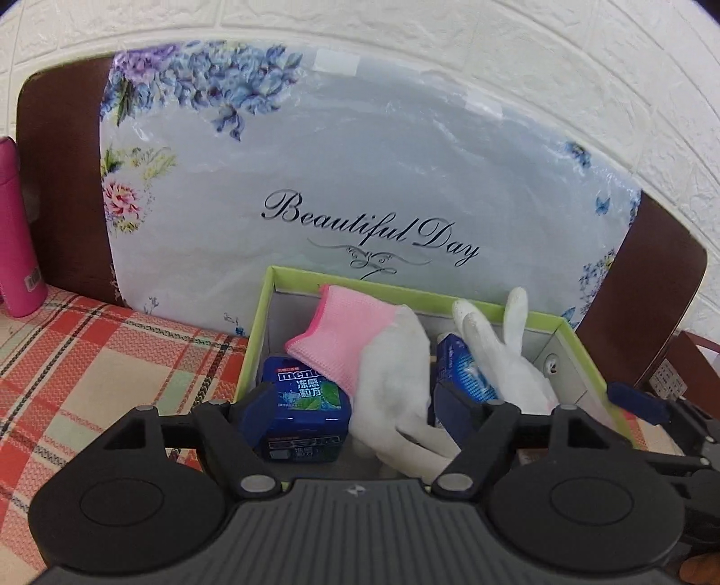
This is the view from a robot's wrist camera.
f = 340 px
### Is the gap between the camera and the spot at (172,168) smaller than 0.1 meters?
no

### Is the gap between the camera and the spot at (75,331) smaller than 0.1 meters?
no

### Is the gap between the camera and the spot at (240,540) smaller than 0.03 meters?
no

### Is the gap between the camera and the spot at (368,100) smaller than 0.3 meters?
yes

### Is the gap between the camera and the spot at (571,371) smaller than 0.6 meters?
yes

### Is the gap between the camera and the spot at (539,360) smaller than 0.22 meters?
no

